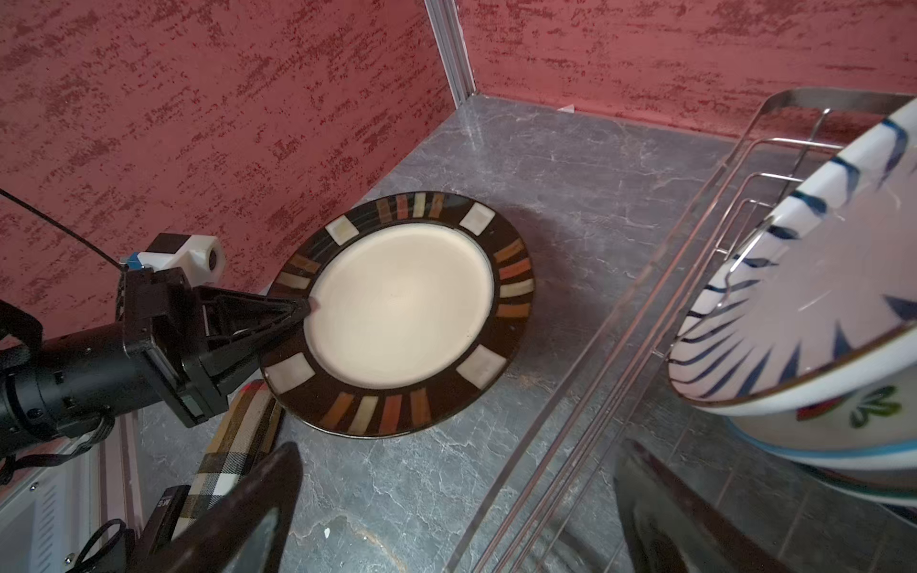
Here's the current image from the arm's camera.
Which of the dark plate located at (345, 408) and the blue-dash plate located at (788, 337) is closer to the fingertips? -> dark plate
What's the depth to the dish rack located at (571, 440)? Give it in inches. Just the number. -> 10.2
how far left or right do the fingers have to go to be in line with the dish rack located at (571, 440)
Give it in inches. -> right 3.9
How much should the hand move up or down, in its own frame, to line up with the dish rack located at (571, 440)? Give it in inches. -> down 5.5
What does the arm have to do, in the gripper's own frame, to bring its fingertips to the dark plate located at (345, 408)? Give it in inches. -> left 2.7, down 3.2 and forward 3.7
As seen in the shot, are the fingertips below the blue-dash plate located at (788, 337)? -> yes
